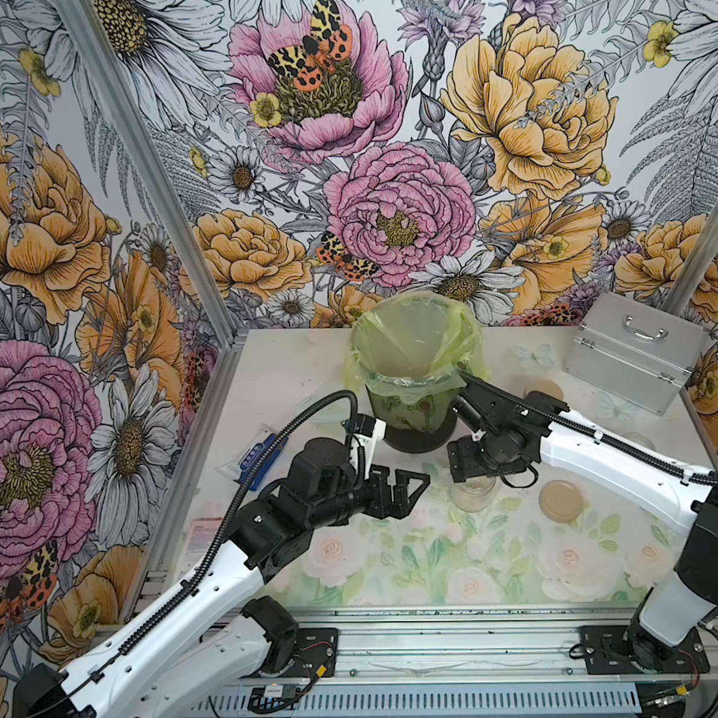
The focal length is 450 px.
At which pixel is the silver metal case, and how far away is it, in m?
(642, 353), 0.984 m
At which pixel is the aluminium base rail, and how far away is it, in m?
(501, 662), 0.747 m
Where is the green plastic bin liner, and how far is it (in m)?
(416, 347), 0.941 m
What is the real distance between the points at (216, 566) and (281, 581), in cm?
37.2
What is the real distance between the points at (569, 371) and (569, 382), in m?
0.027
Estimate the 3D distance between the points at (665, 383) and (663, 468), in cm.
57.1
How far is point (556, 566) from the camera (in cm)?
84.7
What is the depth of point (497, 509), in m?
0.921
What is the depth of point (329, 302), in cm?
121.0
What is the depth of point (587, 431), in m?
0.540
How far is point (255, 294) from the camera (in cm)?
118.4
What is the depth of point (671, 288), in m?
1.178
